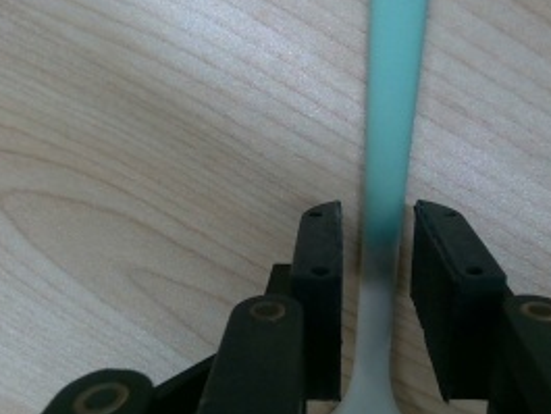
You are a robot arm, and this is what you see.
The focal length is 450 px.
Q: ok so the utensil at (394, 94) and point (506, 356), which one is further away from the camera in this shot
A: the utensil at (394, 94)
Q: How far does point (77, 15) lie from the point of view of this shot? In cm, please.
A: 12.3 centimetres
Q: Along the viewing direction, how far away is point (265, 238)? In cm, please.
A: 12.1 centimetres
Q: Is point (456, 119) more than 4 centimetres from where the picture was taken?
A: yep
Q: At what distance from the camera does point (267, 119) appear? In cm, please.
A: 11.7 centimetres
